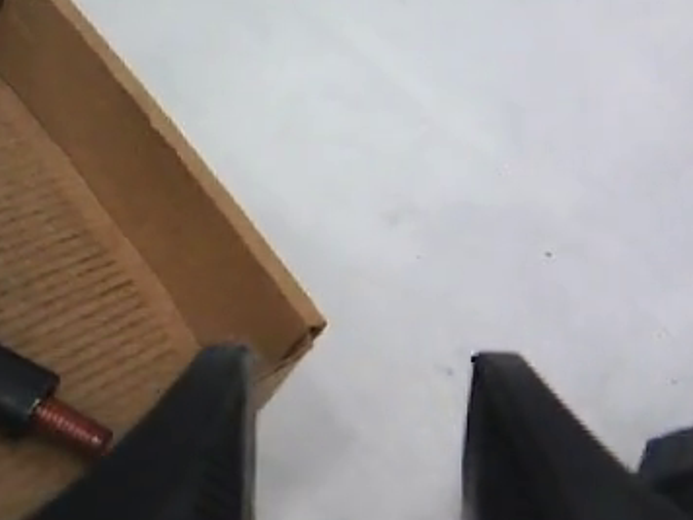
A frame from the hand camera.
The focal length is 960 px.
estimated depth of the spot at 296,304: 25.4 centimetres
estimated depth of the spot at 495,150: 39.9 centimetres
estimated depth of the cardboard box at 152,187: 27.8 centimetres
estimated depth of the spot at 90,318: 27.3 centimetres
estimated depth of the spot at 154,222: 28.2 centimetres
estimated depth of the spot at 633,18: 52.6 centimetres
